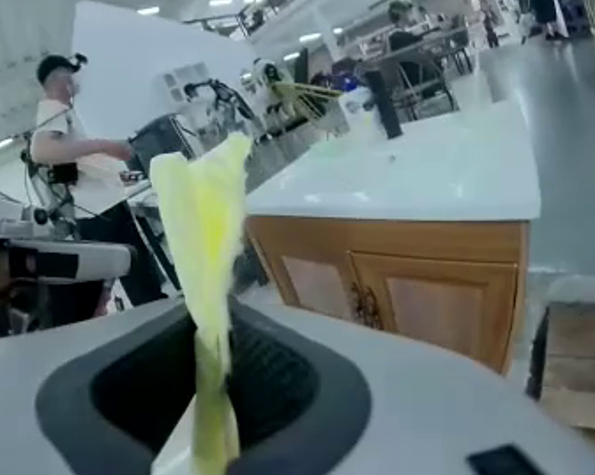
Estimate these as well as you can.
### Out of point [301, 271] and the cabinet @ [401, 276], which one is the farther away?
point [301, 271]

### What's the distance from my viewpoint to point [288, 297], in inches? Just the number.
32.1

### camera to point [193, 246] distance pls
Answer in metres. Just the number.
0.084

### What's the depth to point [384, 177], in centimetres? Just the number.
51.0

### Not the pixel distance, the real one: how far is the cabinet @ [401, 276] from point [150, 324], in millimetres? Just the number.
482

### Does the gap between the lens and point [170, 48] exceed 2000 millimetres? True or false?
true

